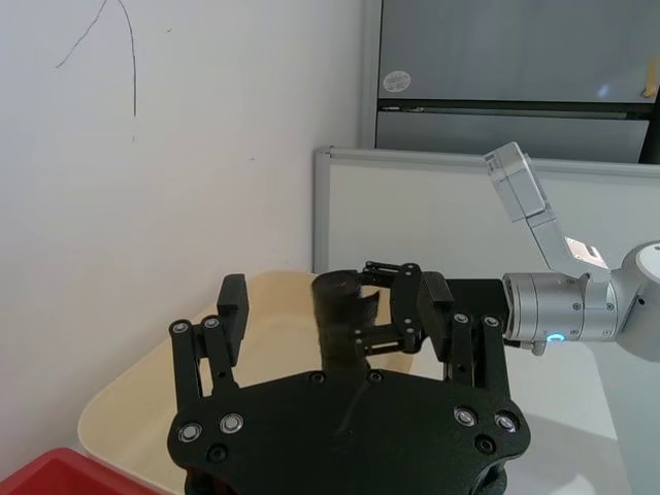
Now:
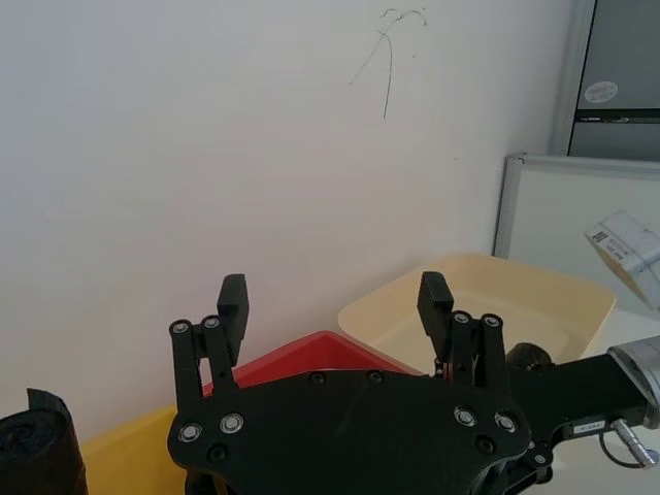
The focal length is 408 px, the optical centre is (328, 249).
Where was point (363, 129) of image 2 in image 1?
[100, 131]
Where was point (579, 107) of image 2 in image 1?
[379, 96]
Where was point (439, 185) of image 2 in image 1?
[236, 192]
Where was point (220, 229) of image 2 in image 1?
out of view
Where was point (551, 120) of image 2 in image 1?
[356, 109]
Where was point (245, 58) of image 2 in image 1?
out of view
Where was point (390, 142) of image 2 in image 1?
[152, 147]
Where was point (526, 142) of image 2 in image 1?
[333, 134]
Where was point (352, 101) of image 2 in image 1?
[68, 91]
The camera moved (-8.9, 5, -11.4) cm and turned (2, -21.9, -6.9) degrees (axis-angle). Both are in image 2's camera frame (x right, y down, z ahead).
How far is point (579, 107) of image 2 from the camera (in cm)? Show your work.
Same point in image 1: (379, 96)
Lens distortion: small
Without the rotation = (379, 96) rotated by (-2, 21.9, 6.9) degrees = (573, 110)
Shift in x = 573 - 579 = -6 px, too small to triangulate
Depth ≈ 100.5 cm
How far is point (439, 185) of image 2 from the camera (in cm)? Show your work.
Same point in image 1: (236, 192)
Lens distortion: small
Without the rotation = (236, 192) rotated by (-2, 21.9, 6.9) degrees = (400, 206)
Shift in x = 400 - 439 = -39 px
Pixels from centre = 400 - 328 = 72 px
Depth = (focal length * move right - pixels from centre * move ahead) / shift = (408 * (-8.9) - 72 * (-11.4)) / (-39) = (-3631.2 - (-820.8)) / (-39) = -2810.4 / (-39) = 72.1 cm
